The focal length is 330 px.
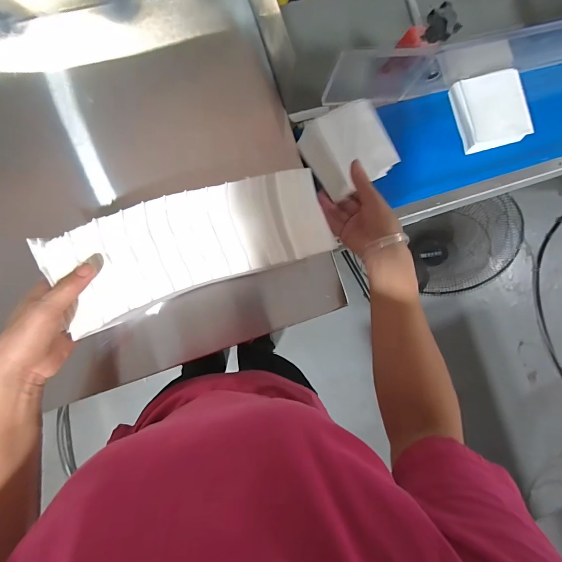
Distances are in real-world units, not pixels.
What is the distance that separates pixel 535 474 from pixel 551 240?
3.514 feet

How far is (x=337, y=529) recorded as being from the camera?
0.175 meters

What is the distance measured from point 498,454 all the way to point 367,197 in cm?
157.4

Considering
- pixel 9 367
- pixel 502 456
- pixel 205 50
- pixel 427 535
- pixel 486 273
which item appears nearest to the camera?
pixel 427 535

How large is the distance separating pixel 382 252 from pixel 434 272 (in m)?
1.029

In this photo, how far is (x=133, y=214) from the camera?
352 millimetres

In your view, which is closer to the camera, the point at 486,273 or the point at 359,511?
the point at 359,511

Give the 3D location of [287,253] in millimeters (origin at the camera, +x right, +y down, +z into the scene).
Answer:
(7, -31, 374)

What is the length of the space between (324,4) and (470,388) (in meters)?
1.771

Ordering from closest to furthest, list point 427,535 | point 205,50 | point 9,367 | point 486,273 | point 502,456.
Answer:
point 427,535 → point 9,367 → point 205,50 → point 486,273 → point 502,456

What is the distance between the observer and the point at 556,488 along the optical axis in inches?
58.15

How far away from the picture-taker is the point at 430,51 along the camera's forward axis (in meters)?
0.437

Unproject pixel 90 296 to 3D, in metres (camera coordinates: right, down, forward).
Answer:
(-0.198, 0.016, 0.345)

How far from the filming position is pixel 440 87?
52.0 cm

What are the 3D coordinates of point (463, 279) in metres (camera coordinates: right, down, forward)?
(0.666, -0.006, 1.212)

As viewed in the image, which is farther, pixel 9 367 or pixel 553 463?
pixel 553 463

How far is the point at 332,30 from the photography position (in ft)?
4.753

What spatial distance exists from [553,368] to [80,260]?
1830mm

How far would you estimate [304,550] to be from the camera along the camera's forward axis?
0.168 meters

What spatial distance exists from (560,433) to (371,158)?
5.754 ft

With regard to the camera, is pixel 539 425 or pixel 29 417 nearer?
pixel 29 417

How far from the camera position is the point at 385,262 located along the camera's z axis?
15.48 inches

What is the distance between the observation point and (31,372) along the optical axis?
309mm
